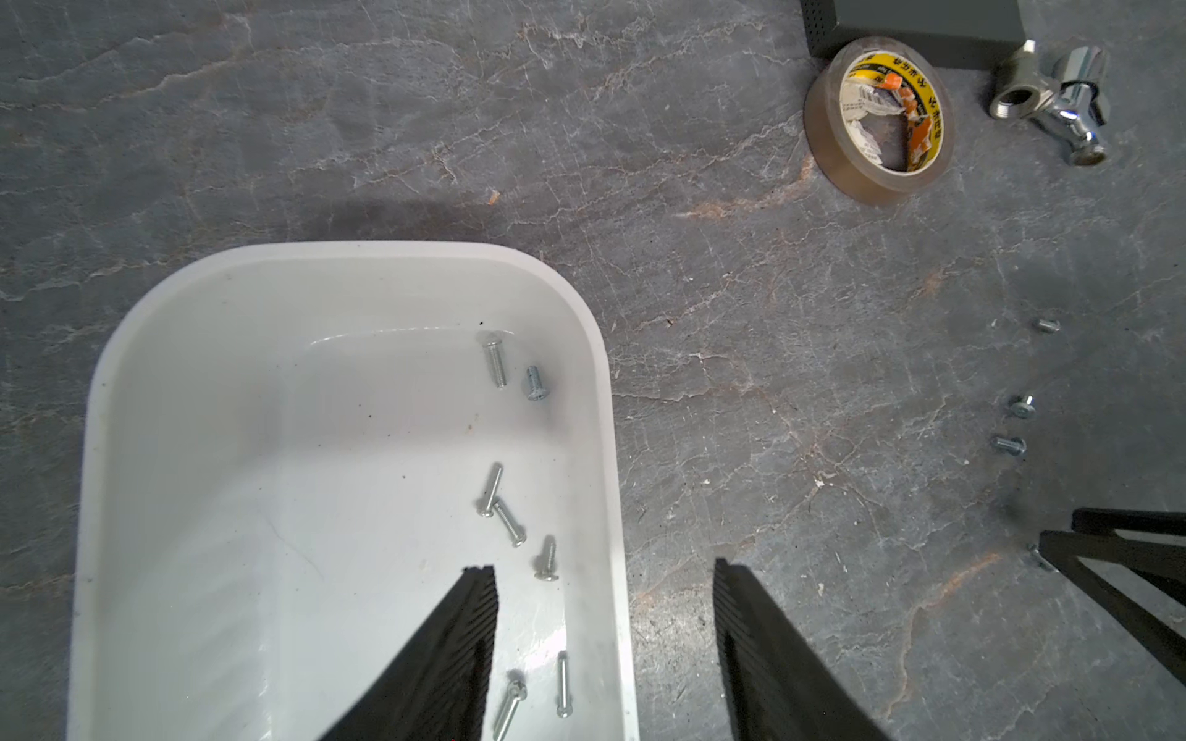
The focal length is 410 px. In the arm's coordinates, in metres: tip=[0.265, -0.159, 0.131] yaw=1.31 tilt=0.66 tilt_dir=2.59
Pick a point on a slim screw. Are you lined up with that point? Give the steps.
Slim screw: at (545, 575)
Where the gripper would land if lowered vertically: (548, 508)
Offset right in the image ≈ -0.002 m
Offset up in the image ≈ -0.028 m
Image right, in the arm's axes = (cos(yaw), sin(yaw)) = (cos(1.31), sin(1.31)) = (0.258, 0.966)
Image up, in the arm's axes = (-sin(yaw), cos(yaw)) = (-0.966, 0.258)
Move = offset right · image right + offset up · image up = -0.002 · (0.258, 0.966) + (-0.028) · (-0.966, 0.258) = (0.027, -0.009) m
Target = tip + move = (0.265, -0.159) + (0.027, -0.009) = (0.292, -0.168) m
Distance to move = √(0.027² + (-0.009)²) = 0.028 m
Lined up (within 0.02 m)? 0.028 ≥ 0.02, so no
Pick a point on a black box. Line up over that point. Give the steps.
Black box: at (965, 34)
Where the gripper would land if lowered vertically: (548, 508)
Offset right in the image ≈ 0.274 m
Offset up in the image ≈ 0.281 m
Image right, in the arm's axes = (cos(yaw), sin(yaw)) = (cos(1.31), sin(1.31)) = (0.258, 0.966)
Image up, in the arm's axes = (-sin(yaw), cos(yaw)) = (-0.966, 0.258)
Move = offset right · image right + offset up · image up = 0.274 · (0.258, 0.966) + 0.281 · (-0.966, 0.258) = (-0.201, 0.337) m
Target = tip + move = (0.265, -0.159) + (-0.201, 0.337) = (0.064, 0.178) m
Distance to move = √((-0.201)² + 0.337²) = 0.392 m
Lined up already (within 0.02 m)? 0.392 ≥ 0.02, so no
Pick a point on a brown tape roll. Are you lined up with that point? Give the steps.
Brown tape roll: at (874, 57)
Where the gripper would land if lowered vertically: (548, 508)
Offset right in the image ≈ 0.207 m
Offset up in the image ≈ 0.260 m
Image right, in the arm's axes = (cos(yaw), sin(yaw)) = (cos(1.31), sin(1.31)) = (0.258, 0.966)
Image up, in the arm's axes = (-sin(yaw), cos(yaw)) = (-0.966, 0.258)
Move = offset right · image right + offset up · image up = 0.207 · (0.258, 0.966) + 0.260 · (-0.966, 0.258) = (-0.198, 0.267) m
Target = tip + move = (0.265, -0.159) + (-0.198, 0.267) = (0.067, 0.108) m
Distance to move = √((-0.198)² + 0.267²) = 0.332 m
Lined up (within 0.02 m)? 0.332 ≥ 0.02, so no
